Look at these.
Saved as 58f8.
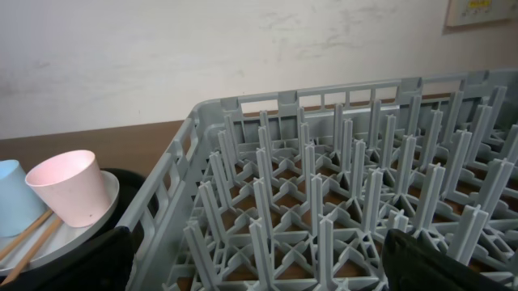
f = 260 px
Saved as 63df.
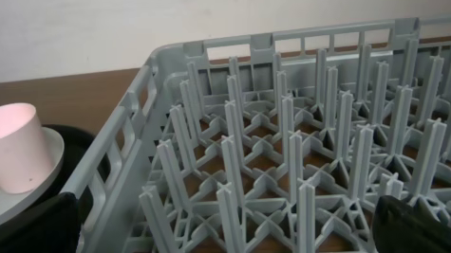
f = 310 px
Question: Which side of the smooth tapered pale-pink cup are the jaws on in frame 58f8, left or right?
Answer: right

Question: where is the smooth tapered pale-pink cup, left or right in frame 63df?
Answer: left

